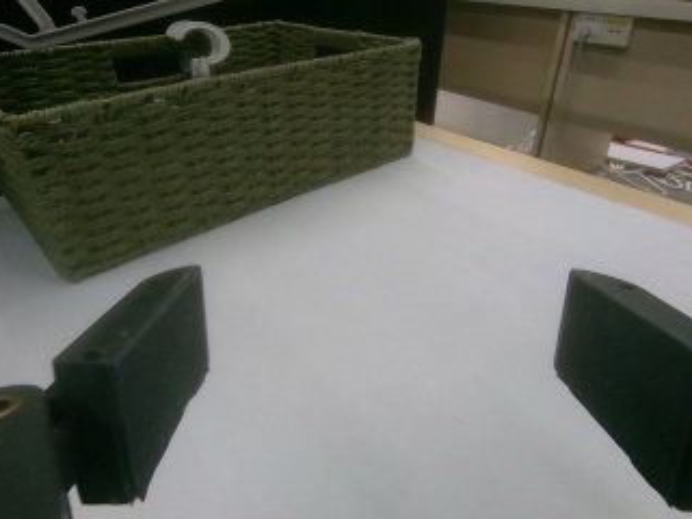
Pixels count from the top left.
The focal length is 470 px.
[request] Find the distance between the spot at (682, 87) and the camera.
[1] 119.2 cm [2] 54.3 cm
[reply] [1] 119.2 cm
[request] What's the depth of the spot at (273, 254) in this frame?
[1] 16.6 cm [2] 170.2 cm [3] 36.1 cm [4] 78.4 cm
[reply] [3] 36.1 cm
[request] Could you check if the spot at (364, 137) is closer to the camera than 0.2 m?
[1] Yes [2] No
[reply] [2] No
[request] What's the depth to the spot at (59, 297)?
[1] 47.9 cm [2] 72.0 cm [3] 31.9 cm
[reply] [3] 31.9 cm
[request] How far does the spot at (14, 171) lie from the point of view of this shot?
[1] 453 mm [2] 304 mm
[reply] [2] 304 mm
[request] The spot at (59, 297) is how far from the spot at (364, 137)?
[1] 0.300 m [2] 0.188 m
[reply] [1] 0.300 m
